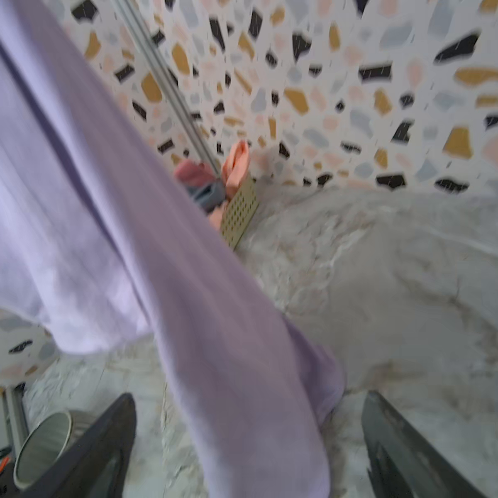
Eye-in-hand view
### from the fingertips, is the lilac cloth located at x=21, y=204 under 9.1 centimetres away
Nope

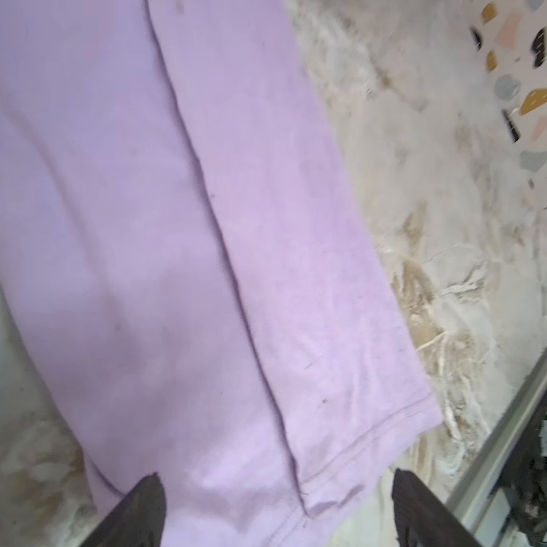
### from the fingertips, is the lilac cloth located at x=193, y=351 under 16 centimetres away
Yep

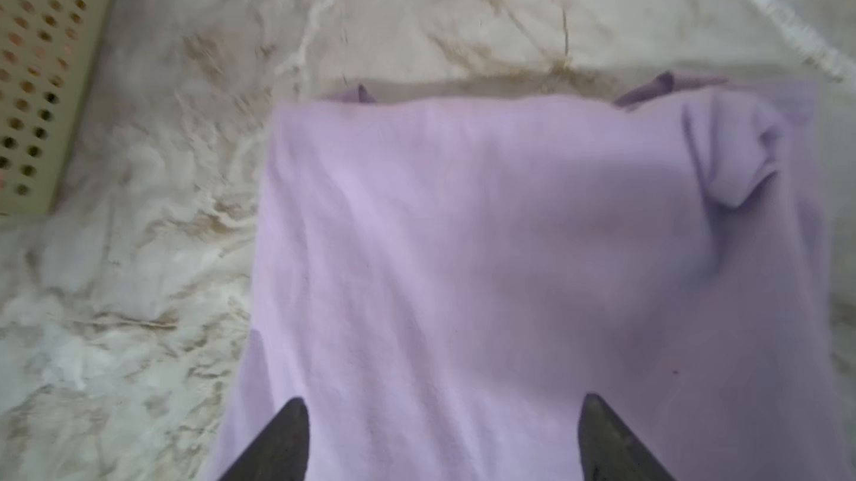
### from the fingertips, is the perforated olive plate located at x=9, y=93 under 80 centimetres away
Yep

